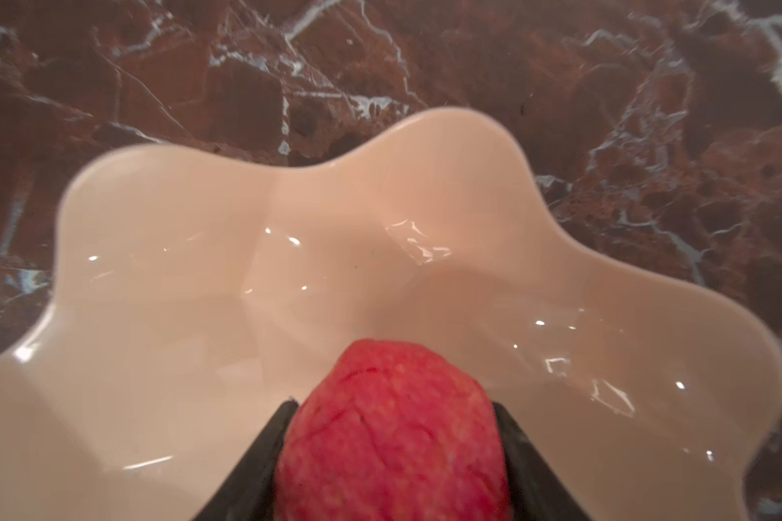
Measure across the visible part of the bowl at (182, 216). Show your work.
Actual size ≈ 19.7 cm
Edges: (43, 314), (753, 314)
Size in the image = 753 - 43 = 710 px
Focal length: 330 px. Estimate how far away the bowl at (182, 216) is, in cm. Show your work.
Depth = focal length * actual size / size in the image = 330 * 19.7 / 710 = 9.2 cm
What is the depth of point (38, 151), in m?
0.15
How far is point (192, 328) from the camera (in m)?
0.12
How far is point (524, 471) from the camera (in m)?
0.07
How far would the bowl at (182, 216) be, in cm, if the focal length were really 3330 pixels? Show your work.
Depth = focal length * actual size / size in the image = 3330 * 19.7 / 710 = 92.4 cm
